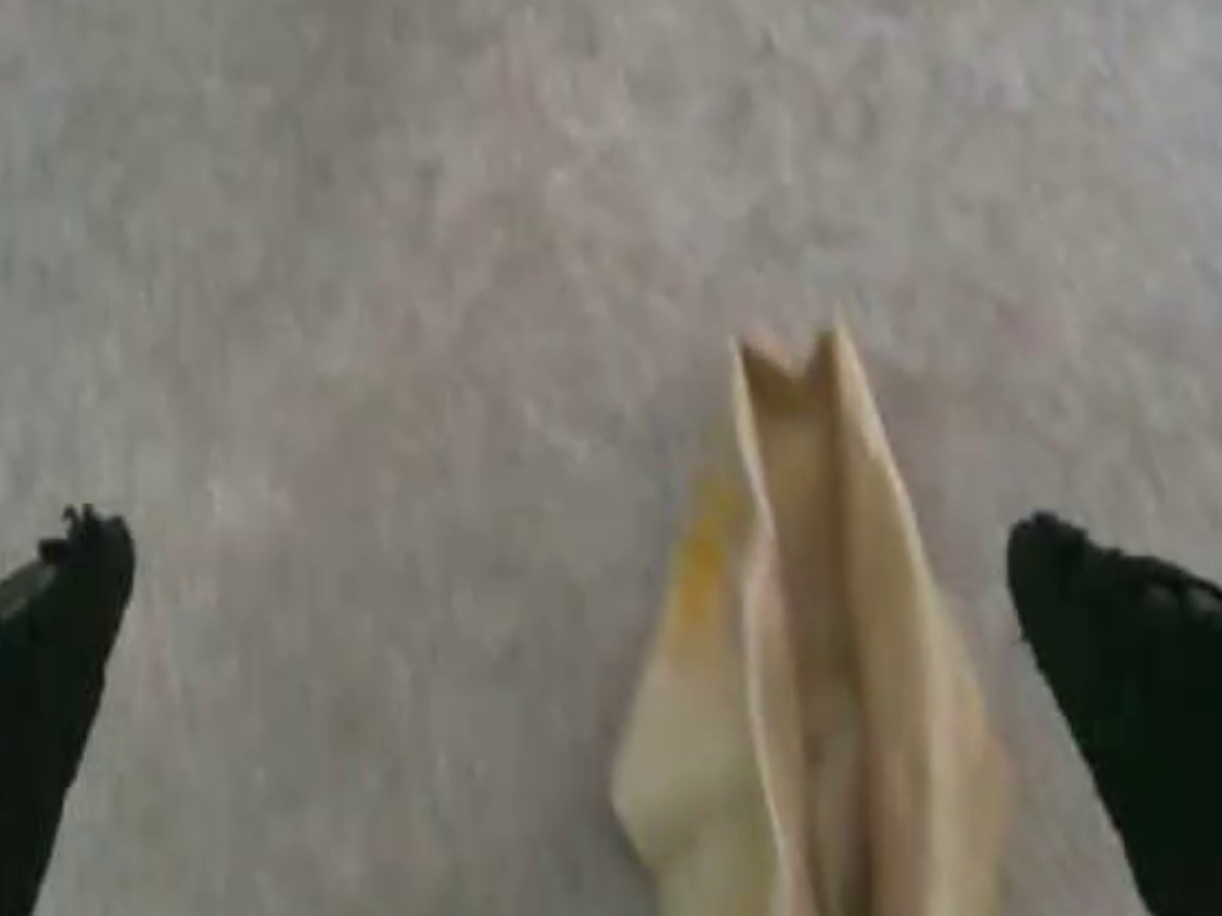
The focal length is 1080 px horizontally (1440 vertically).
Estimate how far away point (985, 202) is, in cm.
27.5
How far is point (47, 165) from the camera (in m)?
0.29
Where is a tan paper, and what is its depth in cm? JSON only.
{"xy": [808, 786], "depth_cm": 18.6}
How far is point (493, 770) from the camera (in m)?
0.24
